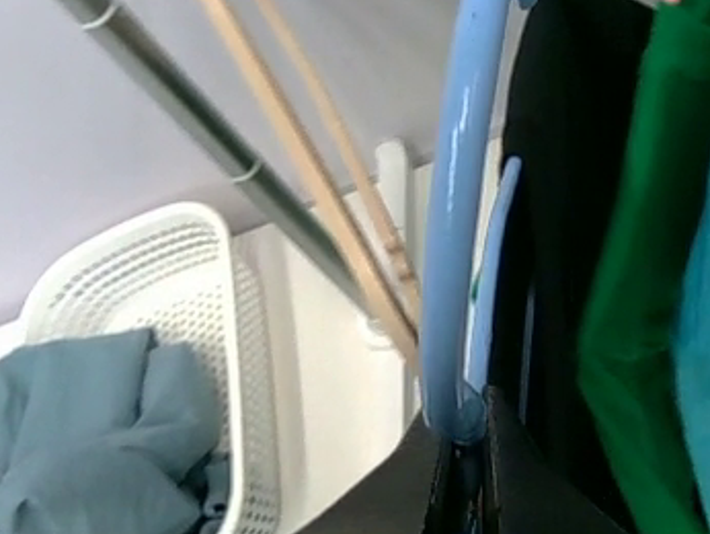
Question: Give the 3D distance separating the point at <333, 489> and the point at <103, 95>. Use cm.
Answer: 37.4 centimeters.

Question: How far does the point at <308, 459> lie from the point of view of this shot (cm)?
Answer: 68.6 centimeters.

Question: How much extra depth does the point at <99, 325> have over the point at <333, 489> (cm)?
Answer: 19.7 centimeters.

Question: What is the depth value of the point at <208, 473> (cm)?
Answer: 65.2 centimeters.

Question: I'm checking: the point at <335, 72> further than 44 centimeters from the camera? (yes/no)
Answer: Yes.

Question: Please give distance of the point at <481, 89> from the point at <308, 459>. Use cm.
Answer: 61.9 centimeters.

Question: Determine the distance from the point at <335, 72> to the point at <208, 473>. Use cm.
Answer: 34.4 centimeters.

